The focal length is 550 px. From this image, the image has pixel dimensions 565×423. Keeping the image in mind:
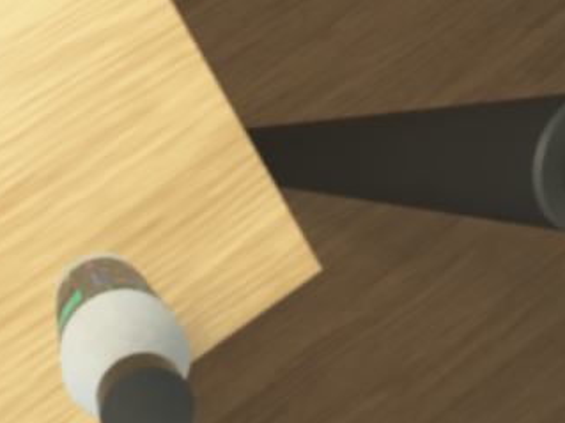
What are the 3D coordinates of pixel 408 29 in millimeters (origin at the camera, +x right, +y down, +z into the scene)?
(215, -325, 1084)

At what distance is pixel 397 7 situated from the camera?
1.070m

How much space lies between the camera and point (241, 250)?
1.047 feet

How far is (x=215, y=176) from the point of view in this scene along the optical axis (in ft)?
1.009

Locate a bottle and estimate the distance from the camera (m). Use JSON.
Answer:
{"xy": [123, 354], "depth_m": 0.172}

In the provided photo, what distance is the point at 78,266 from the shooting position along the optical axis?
262mm

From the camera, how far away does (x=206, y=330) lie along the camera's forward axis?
315 mm

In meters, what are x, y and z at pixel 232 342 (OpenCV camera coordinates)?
(-0.095, 0.246, 1.008)

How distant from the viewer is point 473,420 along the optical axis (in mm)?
1266

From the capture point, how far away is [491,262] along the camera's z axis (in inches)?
48.41

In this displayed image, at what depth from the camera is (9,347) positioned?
0.269 m
